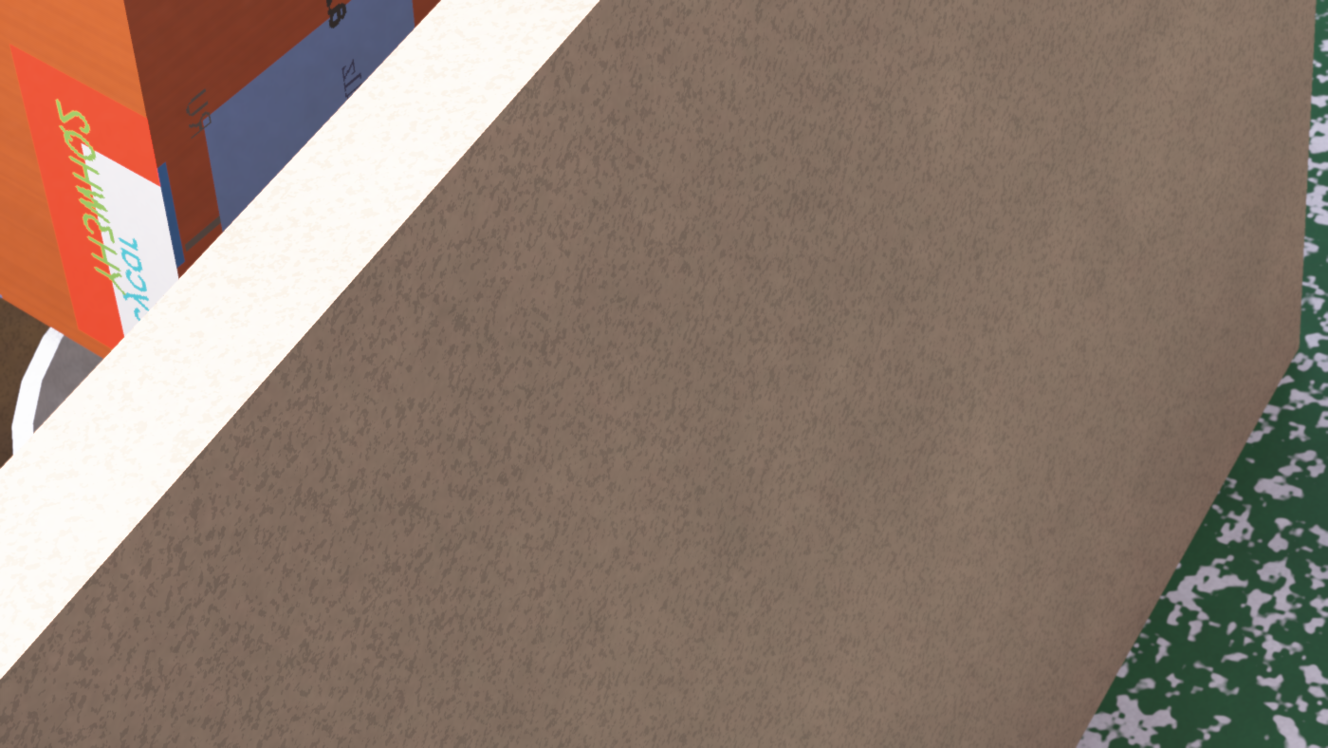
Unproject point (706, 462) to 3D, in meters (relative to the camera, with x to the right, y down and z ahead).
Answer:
(0.004, 0.009, 0.290)

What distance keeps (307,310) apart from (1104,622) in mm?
250

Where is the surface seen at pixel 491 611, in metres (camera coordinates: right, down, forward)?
(-0.016, 0.022, 0.257)

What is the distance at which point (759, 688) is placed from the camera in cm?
32.1

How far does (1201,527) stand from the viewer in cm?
47.9

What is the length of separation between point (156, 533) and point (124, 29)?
0.076 m

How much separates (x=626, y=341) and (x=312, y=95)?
0.175ft

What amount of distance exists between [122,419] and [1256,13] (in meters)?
0.256

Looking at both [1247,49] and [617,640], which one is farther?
[1247,49]

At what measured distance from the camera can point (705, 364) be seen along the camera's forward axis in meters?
0.283

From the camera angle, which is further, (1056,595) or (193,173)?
(1056,595)

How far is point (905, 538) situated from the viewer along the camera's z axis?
350mm

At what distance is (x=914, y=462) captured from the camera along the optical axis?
345 mm

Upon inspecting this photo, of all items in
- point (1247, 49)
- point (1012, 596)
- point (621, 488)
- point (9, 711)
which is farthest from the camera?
point (1247, 49)

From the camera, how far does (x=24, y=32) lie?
0.911ft

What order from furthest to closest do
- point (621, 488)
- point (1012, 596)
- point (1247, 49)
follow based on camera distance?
point (1247, 49) → point (1012, 596) → point (621, 488)

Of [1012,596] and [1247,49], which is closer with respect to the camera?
[1012,596]

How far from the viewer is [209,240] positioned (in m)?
0.292

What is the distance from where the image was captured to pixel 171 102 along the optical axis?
0.275 m

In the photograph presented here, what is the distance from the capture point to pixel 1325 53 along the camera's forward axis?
0.565 meters

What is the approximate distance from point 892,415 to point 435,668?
3.90 inches

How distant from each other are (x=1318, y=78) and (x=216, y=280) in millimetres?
382

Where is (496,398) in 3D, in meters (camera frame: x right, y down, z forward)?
(-0.015, 0.002, 0.246)
